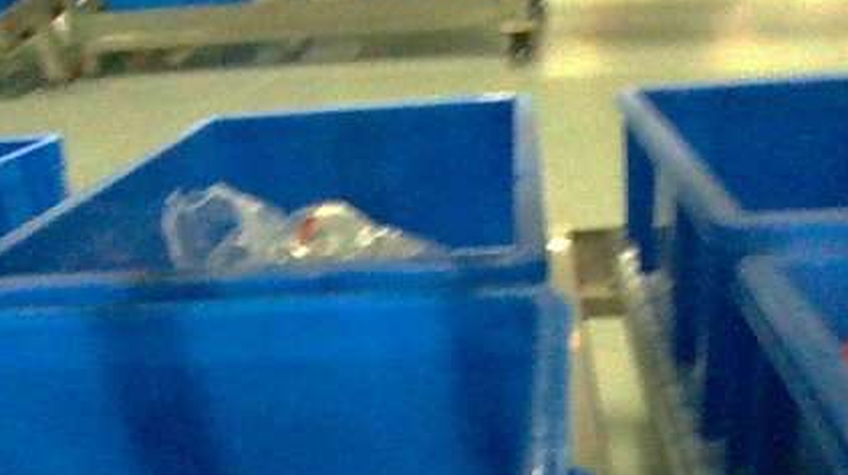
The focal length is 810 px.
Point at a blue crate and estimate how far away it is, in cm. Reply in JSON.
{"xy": [93, 256], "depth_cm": 60.9}
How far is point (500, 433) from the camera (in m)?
0.392
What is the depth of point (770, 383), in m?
0.376
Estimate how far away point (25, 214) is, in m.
0.840
